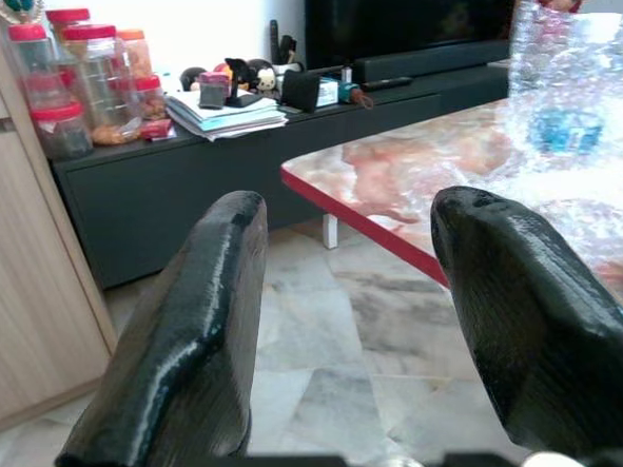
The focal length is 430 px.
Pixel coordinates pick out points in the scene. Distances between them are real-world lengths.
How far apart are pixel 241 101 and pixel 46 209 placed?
513 millimetres

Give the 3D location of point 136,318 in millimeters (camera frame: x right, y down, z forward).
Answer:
(-25, 12, 60)

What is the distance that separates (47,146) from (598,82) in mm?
990

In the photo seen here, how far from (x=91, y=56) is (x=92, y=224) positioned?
0.374 metres

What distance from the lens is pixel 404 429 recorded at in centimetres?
95.9

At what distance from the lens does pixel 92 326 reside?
95.3cm

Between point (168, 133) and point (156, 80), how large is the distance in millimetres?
193

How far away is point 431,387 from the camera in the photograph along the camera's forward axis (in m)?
1.051

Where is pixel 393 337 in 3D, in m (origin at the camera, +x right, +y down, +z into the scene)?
(0.227, 0.289, 1.192)

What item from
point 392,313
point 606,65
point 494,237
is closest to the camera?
point 494,237

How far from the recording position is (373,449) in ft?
3.020

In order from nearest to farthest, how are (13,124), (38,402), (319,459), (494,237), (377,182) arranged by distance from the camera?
(319,459)
(494,237)
(377,182)
(13,124)
(38,402)

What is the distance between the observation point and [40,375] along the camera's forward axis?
939 millimetres

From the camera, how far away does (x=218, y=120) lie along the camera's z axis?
1.010 meters

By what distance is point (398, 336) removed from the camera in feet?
3.920

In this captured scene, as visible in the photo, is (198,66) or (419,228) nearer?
(419,228)

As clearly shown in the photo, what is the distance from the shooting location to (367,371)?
1098 millimetres

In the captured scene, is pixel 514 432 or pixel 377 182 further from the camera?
pixel 377 182

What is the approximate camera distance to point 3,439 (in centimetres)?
98.0

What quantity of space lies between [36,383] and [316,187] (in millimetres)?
906

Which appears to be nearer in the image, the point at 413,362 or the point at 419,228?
the point at 419,228

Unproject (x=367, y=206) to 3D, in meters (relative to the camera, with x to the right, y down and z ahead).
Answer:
(0.046, -0.022, 0.355)

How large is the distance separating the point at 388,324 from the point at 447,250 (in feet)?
3.893
